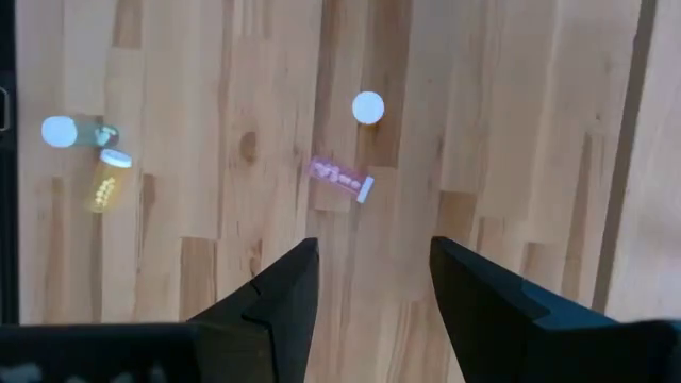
Hooking the yellow bottle seen at (114, 165) and towing it rightward across the picture would take it which way, toward the centre or away from the centre?
Options: toward the centre | away from the centre

toward the centre

In the camera view, does sliding the yellow bottle seen at (114, 165) away from the white cap seen at (367, 104) mean moving it left or right?
Options: left | right

left

Cropping slivers off the image's lower edge, which object is lost sooner, the white cap seen at (367, 104) or the pink bottle seen at (327, 171)?
Options: the white cap | the pink bottle

the pink bottle

